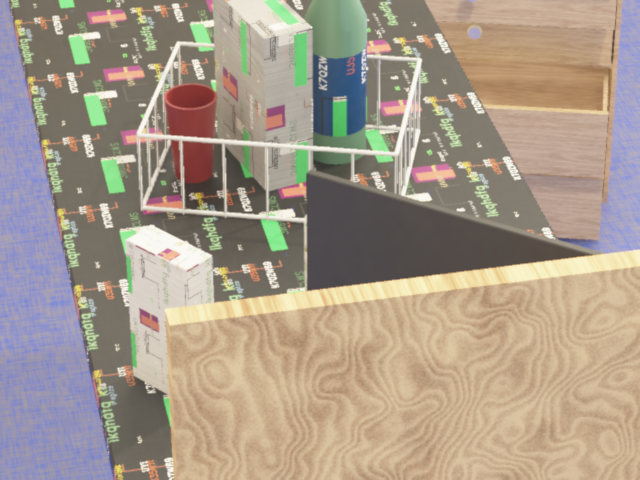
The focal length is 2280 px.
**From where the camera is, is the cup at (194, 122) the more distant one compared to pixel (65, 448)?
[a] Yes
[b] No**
[b] No

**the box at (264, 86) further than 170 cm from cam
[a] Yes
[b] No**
[a] Yes

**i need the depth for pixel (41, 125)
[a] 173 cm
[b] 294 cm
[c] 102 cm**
[b] 294 cm

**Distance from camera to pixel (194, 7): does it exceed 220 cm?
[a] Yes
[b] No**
[a] Yes

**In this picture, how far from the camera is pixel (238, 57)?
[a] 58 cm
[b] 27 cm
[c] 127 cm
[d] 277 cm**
[d] 277 cm

